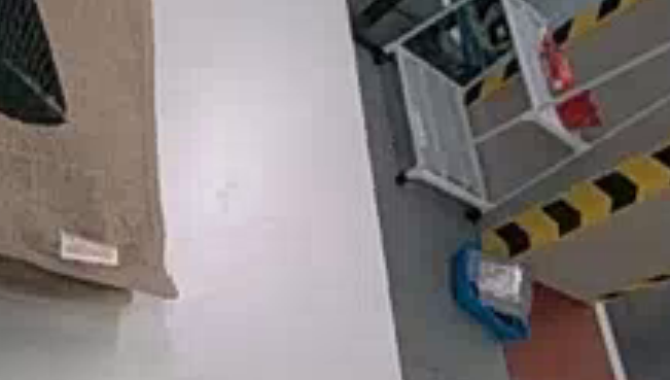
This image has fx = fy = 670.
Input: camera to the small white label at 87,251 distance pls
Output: about 0.306 m
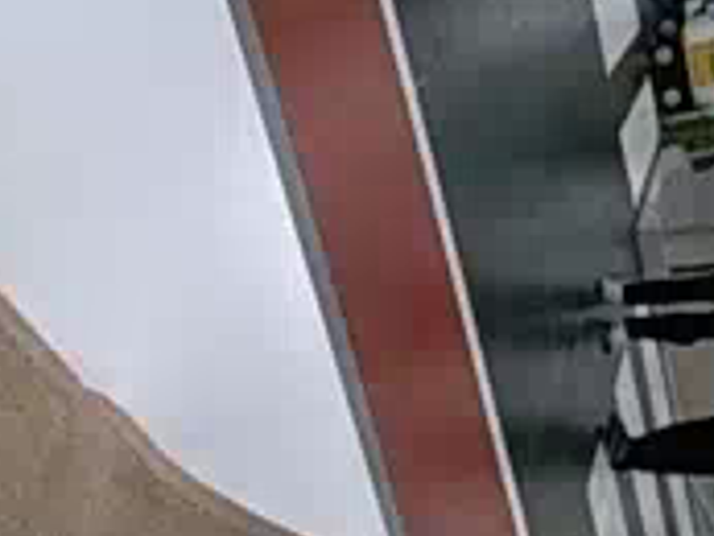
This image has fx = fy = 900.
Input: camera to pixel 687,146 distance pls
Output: about 8.274 m
